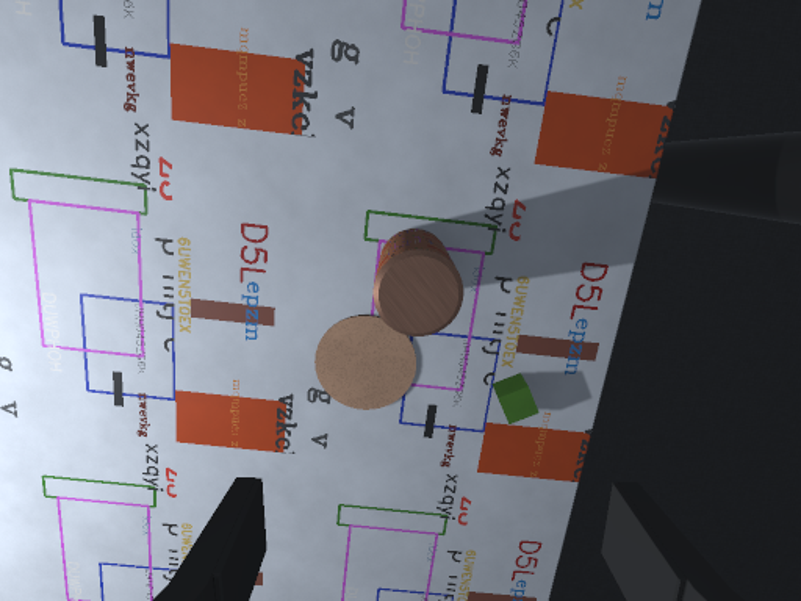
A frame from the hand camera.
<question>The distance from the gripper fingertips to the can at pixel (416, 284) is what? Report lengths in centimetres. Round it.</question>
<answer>24cm.</answer>
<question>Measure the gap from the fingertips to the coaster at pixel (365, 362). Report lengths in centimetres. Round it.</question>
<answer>38cm.</answer>
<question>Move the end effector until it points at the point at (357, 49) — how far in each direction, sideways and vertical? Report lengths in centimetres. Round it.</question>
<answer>4cm to the left, 17cm up.</answer>
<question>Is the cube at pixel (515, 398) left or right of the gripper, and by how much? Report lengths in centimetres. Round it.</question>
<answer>11cm to the right.</answer>
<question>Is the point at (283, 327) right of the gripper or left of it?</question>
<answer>Left.</answer>
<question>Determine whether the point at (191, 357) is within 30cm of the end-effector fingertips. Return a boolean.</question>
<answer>False</answer>
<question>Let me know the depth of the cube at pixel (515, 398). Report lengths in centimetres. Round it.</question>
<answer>47cm.</answer>
